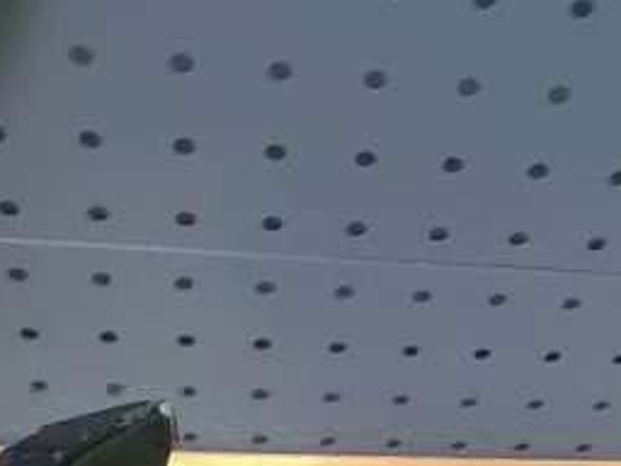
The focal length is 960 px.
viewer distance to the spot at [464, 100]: 25.3cm.
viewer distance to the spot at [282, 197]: 27.4cm.
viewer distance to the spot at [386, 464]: 34.4cm.
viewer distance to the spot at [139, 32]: 24.3cm.
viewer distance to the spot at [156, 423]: 10.4cm.
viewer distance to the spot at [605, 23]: 23.9cm.
